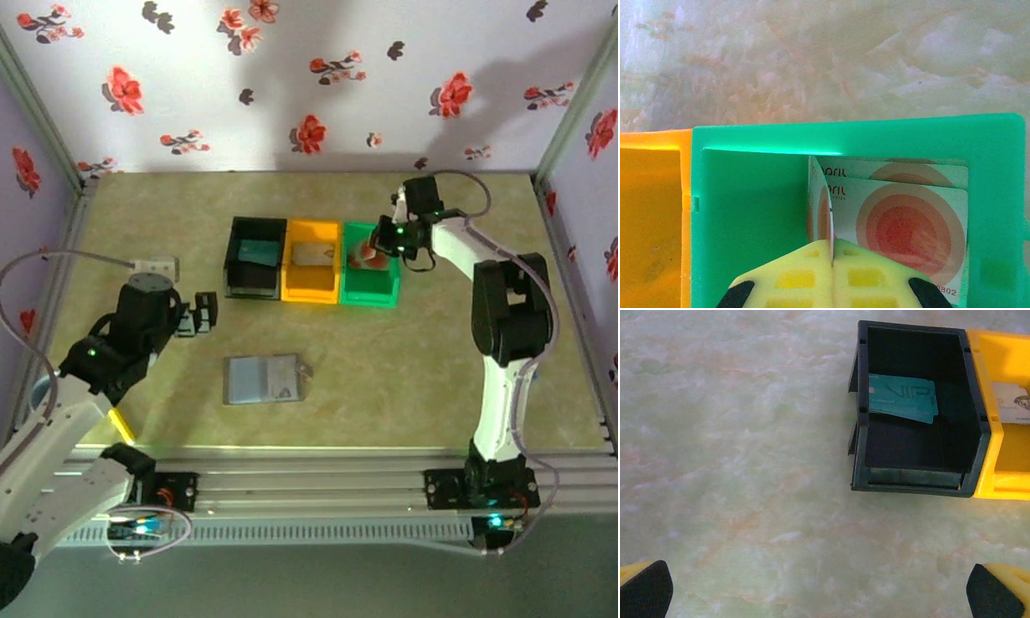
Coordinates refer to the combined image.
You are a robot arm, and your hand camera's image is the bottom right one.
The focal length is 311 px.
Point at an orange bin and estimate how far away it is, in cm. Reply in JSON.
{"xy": [1029, 487], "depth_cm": 29.7}
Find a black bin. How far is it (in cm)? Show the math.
Location: (915, 470)
Opposite edges: (856, 405), (986, 413)
Size in the image = sqrt((986 - 856)**2 + (413 - 405)**2) = 130 px
Real size ~ 12.1 cm
Depth = focal length * real size / size in the image = 311 * 12.1 / 130 = 28.9 cm
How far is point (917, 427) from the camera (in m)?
0.364
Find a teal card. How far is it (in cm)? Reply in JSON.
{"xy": [903, 399], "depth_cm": 37.3}
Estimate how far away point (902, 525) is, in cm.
31.3
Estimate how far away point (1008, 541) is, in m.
0.311
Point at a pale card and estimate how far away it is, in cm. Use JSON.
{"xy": [1015, 404], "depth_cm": 37.8}
